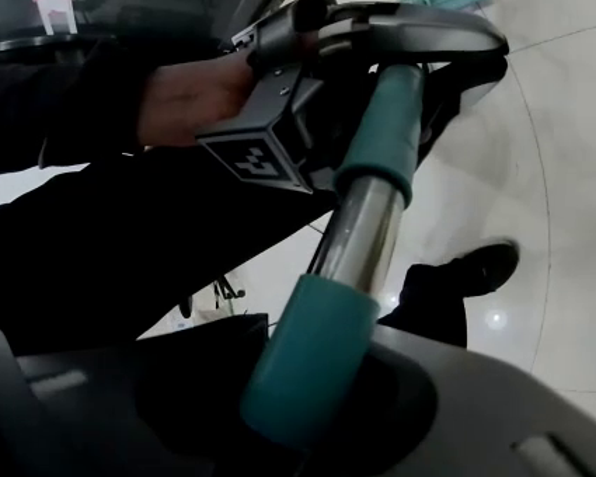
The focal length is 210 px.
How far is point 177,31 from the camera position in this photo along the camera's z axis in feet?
3.21

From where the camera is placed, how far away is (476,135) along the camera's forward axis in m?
0.38

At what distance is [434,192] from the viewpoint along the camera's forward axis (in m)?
0.49

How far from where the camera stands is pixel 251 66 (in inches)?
4.56

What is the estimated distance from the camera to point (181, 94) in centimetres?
12.6

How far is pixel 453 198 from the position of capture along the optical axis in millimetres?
460

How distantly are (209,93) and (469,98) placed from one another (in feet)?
1.90

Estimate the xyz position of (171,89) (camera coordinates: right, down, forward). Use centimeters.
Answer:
(-9.8, -11.4, 12.4)

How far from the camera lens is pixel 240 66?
11.6cm

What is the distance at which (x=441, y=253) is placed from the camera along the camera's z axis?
1.663 feet

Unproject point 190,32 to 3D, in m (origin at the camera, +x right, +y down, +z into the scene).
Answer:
(-0.789, -1.499, 1.026)

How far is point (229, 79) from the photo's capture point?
0.12m

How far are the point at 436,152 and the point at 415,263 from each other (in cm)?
30.5

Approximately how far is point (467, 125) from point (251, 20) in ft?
5.34

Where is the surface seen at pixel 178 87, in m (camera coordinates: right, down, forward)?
(-0.091, -0.114, 0.124)
